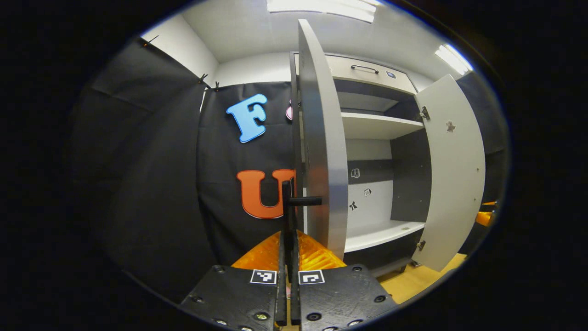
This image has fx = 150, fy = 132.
Comparing the spot at pixel column 277, row 262 with the spot at pixel column 208, row 207, the object at greater depth is the spot at pixel column 208, row 207.
From where the picture was taken, the spot at pixel column 186, row 87 is about 21.4 inches away.
From where the picture was taken, the spot at pixel column 385, row 211 is about 24.8 inches away.
The z-distance from the camera to the spot at pixel column 406, row 155 is 20.7 inches.
The distance separating the spot at pixel column 277, row 262 and the spot at pixel column 251, row 222 is roughly 28.1 inches.
The distance between the lens and the spot at pixel column 251, row 222 is 28.0 inches.
The z-distance from the camera to the spot at pixel column 335, row 68 is 13.8 inches.
